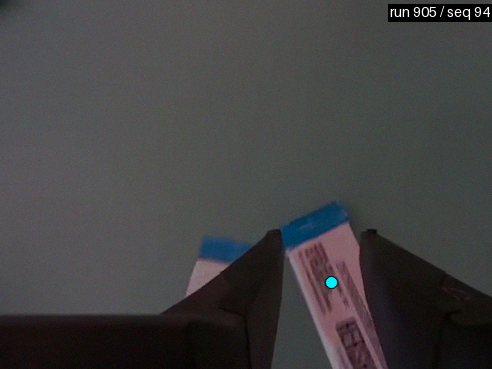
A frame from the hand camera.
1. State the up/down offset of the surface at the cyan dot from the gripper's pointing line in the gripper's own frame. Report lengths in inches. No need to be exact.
1 down
